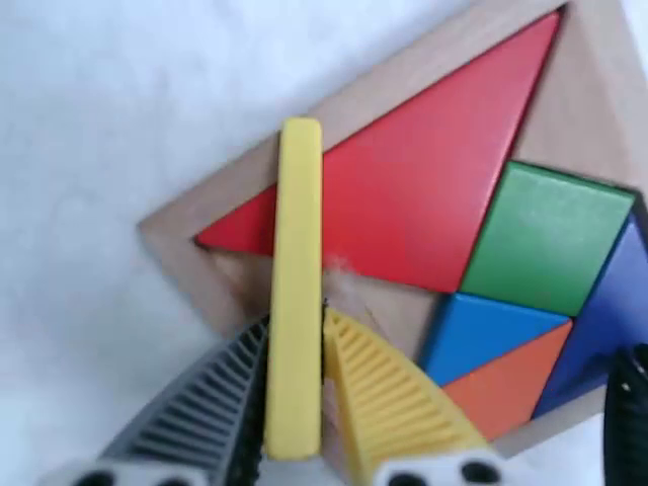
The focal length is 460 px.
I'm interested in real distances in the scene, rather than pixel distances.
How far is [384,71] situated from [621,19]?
0.05 m

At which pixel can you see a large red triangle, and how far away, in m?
[405,192], 0.110 m

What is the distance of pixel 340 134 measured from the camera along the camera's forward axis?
106mm

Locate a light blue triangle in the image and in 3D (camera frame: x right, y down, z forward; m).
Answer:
(486, 330), at (0.043, 0.023, 0.122)

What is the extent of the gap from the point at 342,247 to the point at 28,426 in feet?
0.37

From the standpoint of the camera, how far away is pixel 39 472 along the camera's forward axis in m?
0.15

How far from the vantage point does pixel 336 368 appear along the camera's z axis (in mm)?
102

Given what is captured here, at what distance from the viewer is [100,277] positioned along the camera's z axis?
126 mm

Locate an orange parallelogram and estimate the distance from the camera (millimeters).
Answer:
(507,391), 129 millimeters

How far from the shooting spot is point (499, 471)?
75 mm

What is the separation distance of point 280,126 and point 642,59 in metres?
0.09

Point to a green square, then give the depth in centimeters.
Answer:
[547,238], 11.3 centimeters

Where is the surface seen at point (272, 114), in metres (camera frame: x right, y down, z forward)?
(-0.013, -0.032, 0.113)

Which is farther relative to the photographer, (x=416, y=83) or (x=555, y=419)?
(x=555, y=419)

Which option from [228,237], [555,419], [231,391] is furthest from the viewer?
[555,419]

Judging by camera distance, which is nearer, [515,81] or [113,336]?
[515,81]

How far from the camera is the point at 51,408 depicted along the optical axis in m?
0.14

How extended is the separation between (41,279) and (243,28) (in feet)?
0.28

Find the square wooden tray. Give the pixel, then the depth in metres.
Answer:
(182, 238), 0.115 metres

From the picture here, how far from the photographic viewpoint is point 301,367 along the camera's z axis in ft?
0.30

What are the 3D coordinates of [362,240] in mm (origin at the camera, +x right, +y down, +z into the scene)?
(10, -1, 113)

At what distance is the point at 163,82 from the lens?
110 millimetres
